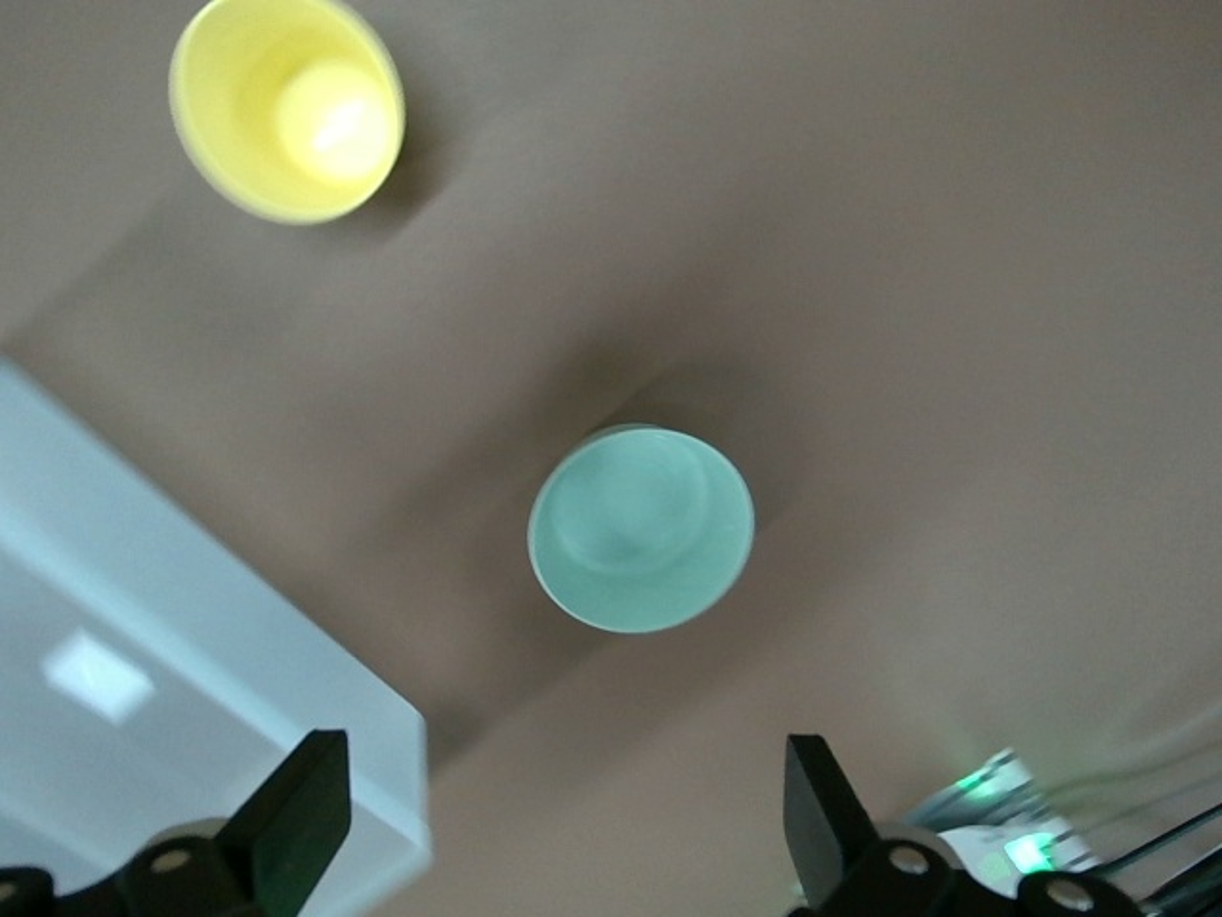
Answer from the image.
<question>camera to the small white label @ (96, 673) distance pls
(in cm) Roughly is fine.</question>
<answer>42 centimetres</answer>
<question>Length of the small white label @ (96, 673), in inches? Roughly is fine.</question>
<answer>2 inches</answer>
